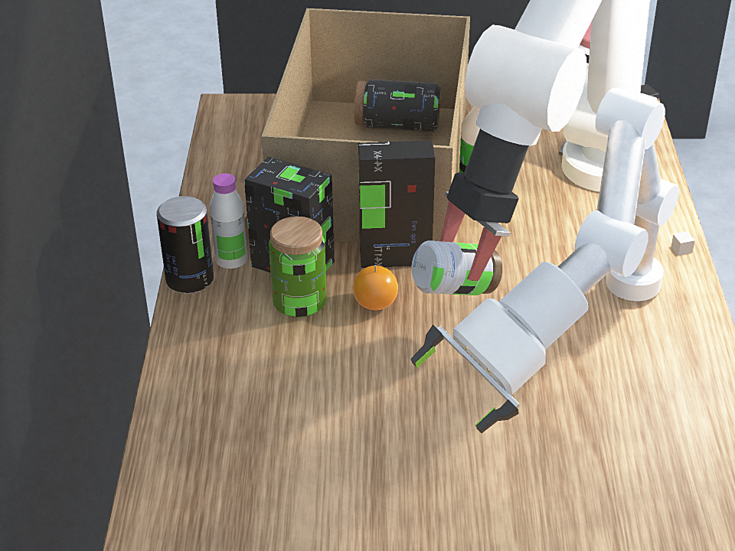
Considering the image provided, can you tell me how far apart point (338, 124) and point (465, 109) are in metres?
0.216

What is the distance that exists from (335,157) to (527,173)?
0.364m

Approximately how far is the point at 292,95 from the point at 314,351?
0.464 m

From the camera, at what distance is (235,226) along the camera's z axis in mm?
1717

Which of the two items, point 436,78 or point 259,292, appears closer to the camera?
point 259,292

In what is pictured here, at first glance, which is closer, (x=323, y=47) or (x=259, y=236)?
(x=259, y=236)

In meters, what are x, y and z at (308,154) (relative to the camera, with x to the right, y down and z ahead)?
(-0.081, -0.166, 1.719)

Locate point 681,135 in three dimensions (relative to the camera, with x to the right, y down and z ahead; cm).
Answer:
(87.8, -39.2, 351.5)

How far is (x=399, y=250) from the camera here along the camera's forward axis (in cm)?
174.1

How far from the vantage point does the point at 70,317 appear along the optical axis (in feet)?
6.024

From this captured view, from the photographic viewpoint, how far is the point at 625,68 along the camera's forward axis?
1.778m

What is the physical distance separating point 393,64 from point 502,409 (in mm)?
861

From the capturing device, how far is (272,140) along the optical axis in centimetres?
171.2

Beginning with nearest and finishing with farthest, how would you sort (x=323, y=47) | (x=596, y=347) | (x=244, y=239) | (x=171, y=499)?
(x=171, y=499), (x=596, y=347), (x=244, y=239), (x=323, y=47)

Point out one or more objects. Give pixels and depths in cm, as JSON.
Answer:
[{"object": "jar", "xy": [298, 266], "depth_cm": 161.5}]

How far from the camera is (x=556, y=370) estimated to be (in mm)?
1593

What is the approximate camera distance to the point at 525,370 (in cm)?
134.0

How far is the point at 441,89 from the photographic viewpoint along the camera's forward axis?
6.761 feet
